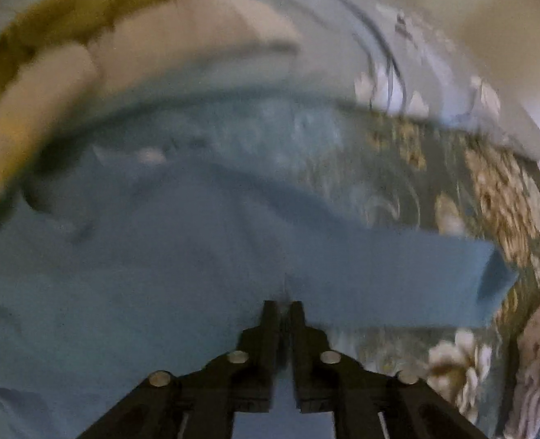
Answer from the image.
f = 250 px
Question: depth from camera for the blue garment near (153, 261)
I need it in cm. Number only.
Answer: 16.1

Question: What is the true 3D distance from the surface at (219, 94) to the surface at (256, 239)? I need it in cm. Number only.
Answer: 14.6

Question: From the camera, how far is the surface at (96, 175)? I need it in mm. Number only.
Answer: 170

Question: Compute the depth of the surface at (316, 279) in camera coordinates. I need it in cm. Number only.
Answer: 18.2

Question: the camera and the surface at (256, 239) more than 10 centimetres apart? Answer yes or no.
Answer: Yes

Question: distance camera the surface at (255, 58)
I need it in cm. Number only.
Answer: 21.3

